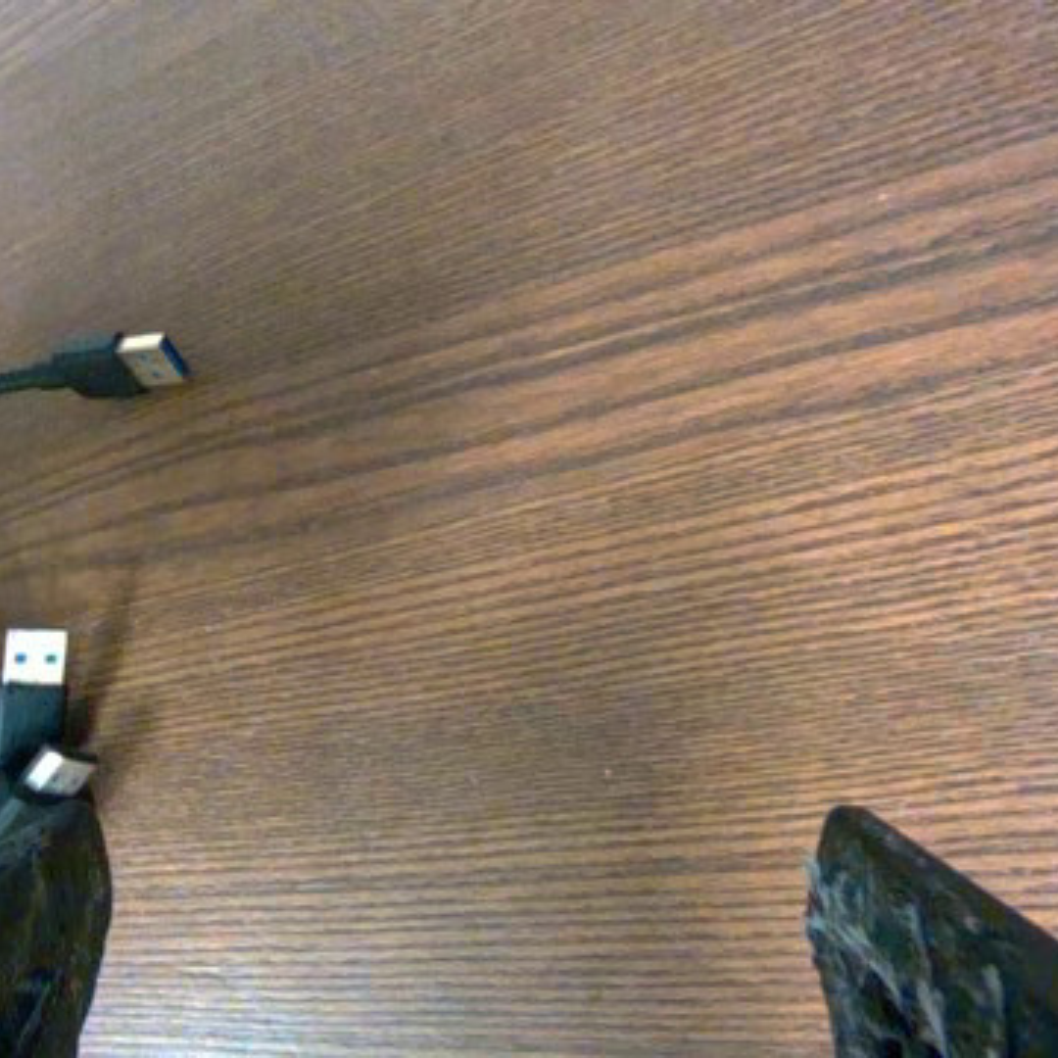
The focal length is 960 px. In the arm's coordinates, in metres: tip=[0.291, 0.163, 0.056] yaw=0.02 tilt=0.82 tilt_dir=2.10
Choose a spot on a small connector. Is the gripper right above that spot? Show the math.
Small connector: at (121, 365)
Going straight down, the gripper lands at: (652, 840)
Gap right in the picture ≈ -0.120 m
Gap up in the picture ≈ 0.103 m
Picture right, in the arm's axes = (cos(yaw), sin(yaw)) = (cos(0.02), sin(0.02)) = (1.000, 0.020)
Picture up, in the arm's axes = (-sin(yaw), cos(yaw)) = (-0.020, 1.000)
Move = gap right · picture right + gap up · picture up = -0.120 · (1.000, 0.020) + 0.103 · (-0.020, 1.000) = (-0.122, 0.101) m
Goal = tip + move = (0.291, 0.163) + (-0.122, 0.101) = (0.169, 0.264) m
Distance to move = √((-0.122)² + 0.101²) = 0.158 m
Lined up (within 0.02 m)? 0.158 ≥ 0.02, so no
